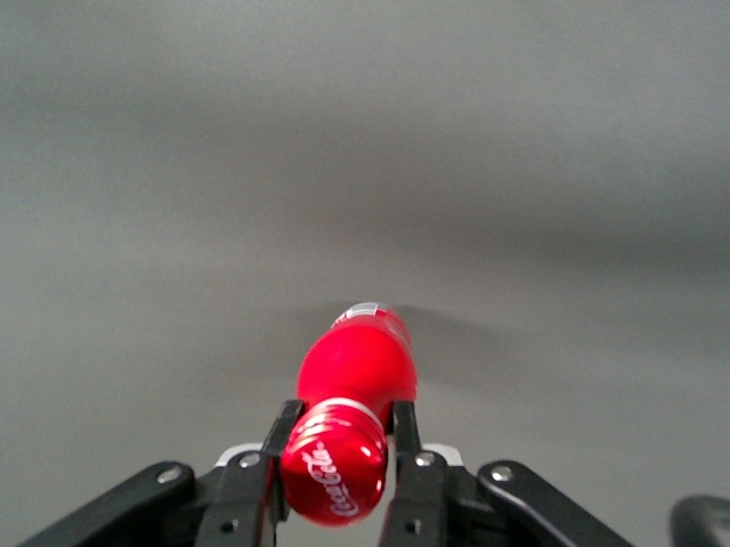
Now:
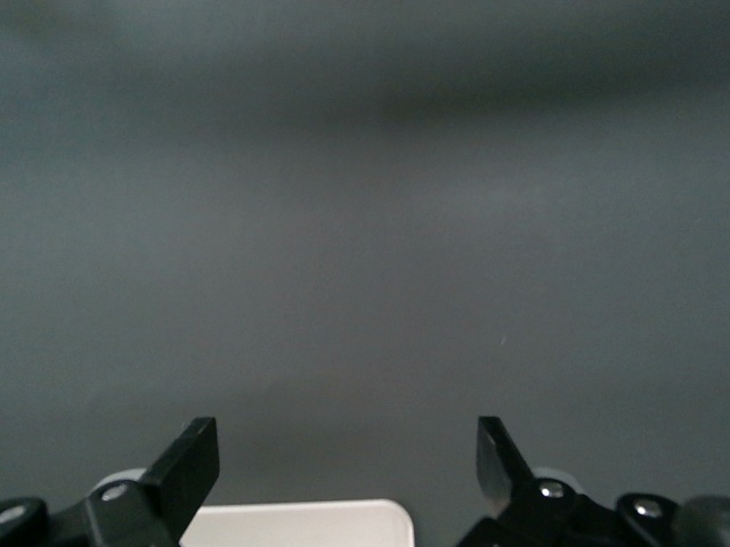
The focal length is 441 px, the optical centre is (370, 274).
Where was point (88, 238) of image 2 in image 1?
[70, 353]
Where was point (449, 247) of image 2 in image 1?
[602, 476]
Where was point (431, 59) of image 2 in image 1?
[642, 194]
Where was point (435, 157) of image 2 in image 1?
[612, 343]
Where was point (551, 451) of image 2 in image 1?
out of view
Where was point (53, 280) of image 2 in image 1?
[7, 403]
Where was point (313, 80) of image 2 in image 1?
[453, 188]
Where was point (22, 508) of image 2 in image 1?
on the gripper
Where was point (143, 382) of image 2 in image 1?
out of view
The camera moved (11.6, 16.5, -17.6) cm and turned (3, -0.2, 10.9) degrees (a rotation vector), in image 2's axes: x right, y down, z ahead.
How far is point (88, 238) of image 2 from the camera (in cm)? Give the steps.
Match in image 1: (70, 353)
Lens distortion: small
Corrected for the turn = (70, 353) rotated by (-3, 0.2, -10.9) degrees = (91, 433)
Disparity in y = 433 − 238 = 195 px
Pixels from centre = 433 − 274 = 159 px
Depth = (focal length × move down − pixels from centre × move ahead) ÷ disparity = (441 × 16.5 − 159 × (-17.6)) ÷ 195 = (7276.5 − (-2798.4)) ÷ 195 = 10074.9 ÷ 195 = 51.7 cm
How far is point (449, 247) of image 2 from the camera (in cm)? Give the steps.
Match in image 1: (602, 476)
Lens distortion: small
Corrected for the turn = (602, 476) rotated by (-3, 0.2, -10.9) degrees = (646, 455)
Disparity in y = 455 − 247 = 208 px
Pixels from centre = 455 − 274 = 181 px
Depth = (focal length × move down − pixels from centre × move ahead) ÷ disparity = (441 × 16.5 − 181 × (-17.6)) ÷ 208 = (7276.5 − (-3185.6)) ÷ 208 = 10462.1 ÷ 208 = 50.3 cm
